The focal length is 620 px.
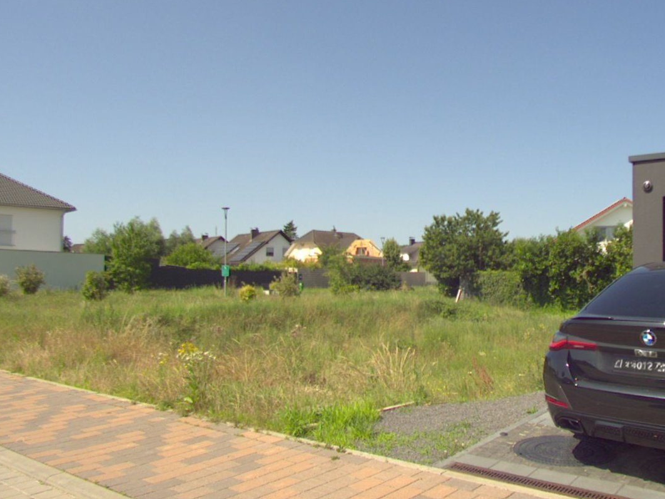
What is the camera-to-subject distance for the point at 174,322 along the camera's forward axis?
2057 cm

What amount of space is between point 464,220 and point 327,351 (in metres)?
29.2

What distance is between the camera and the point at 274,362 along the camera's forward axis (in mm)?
18216

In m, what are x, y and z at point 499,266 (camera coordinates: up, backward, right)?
(-1.24, -45.28, 12.50)

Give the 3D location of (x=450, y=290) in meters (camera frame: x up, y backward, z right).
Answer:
(-3.04, -47.35, 9.16)

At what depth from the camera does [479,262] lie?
45.6 m

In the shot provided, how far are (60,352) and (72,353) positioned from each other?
19 cm

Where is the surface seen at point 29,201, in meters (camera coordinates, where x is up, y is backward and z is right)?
(3.22, -45.54, -20.61)

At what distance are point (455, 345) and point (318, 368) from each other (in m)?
7.61

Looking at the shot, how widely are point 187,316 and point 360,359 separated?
6.62 m

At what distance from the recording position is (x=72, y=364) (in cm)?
991

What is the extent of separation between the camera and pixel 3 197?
44.7 meters

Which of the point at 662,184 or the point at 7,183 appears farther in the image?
the point at 7,183

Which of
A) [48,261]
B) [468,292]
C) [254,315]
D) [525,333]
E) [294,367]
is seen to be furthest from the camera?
[468,292]

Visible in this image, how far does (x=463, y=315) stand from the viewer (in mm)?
34974

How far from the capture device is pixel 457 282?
157 feet

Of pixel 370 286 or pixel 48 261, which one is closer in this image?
pixel 48 261

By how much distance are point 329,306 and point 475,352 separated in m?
8.02

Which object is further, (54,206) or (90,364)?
(54,206)

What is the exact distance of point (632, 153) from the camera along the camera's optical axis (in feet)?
27.0

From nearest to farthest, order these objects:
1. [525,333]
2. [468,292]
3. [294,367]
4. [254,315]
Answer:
[294,367] < [254,315] < [525,333] < [468,292]

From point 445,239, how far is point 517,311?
26.4 feet

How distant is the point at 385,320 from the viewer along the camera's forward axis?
2983 cm
